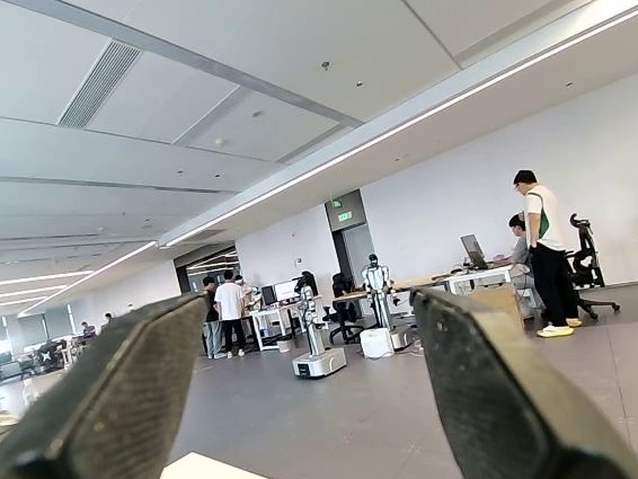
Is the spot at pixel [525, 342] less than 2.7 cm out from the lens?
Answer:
Nope
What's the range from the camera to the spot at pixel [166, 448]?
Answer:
The spot at pixel [166, 448] is at a depth of 6.9 cm.
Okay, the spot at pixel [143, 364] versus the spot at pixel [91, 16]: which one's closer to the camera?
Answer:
Between the spot at pixel [143, 364] and the spot at pixel [91, 16], the lens is nearest to the spot at pixel [143, 364].
